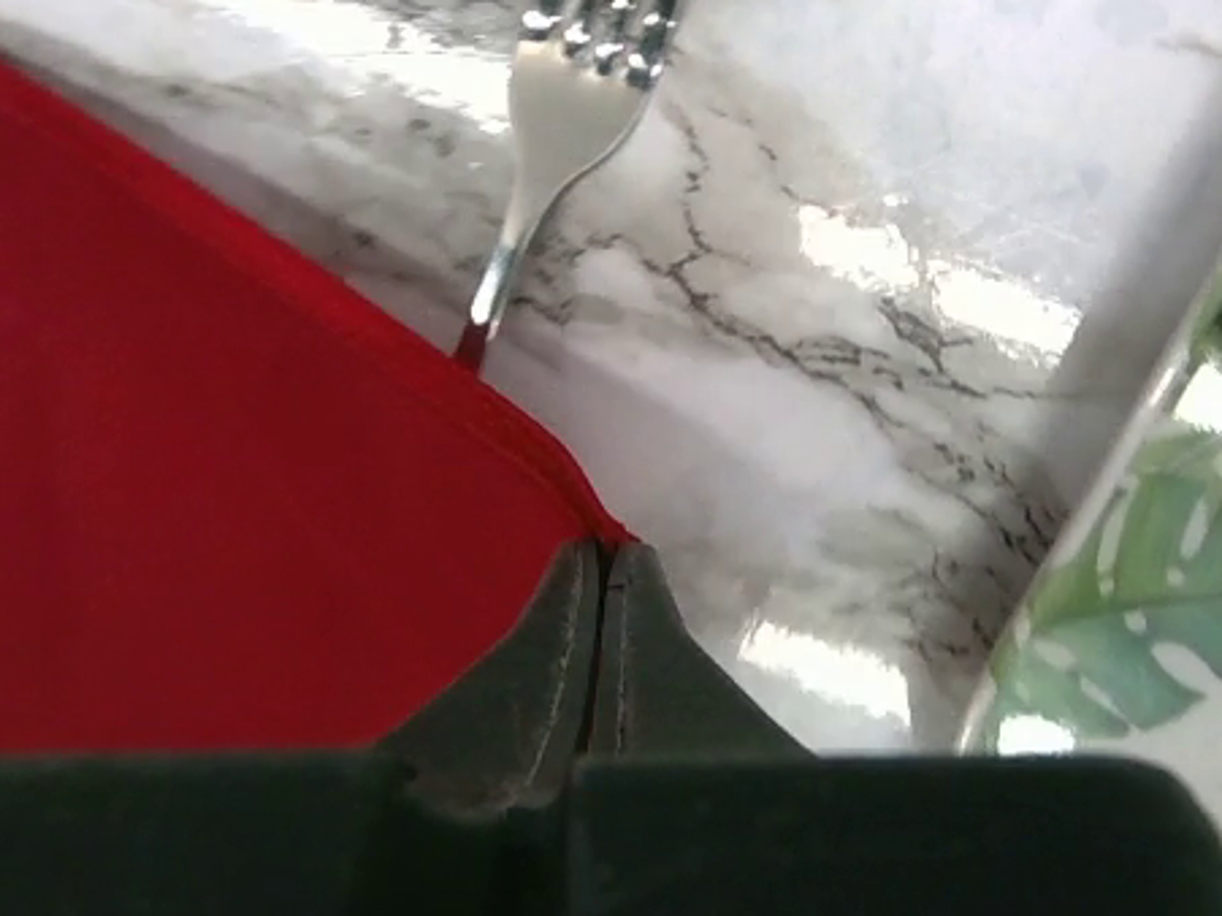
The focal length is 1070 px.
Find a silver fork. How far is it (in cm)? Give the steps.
Pixel: (597, 31)
Endpoints: (516, 60), (644, 105)
Size in the image = √((644 - 516)² + (105 - 60)²) = 136 px
Real size ≈ 2.2 cm
Depth = focal length · real size / size in the image = 1070 · 2.2 / 136 = 17.3 cm
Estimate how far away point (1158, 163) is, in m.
0.173
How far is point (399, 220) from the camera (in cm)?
18.3
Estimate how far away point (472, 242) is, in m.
0.183
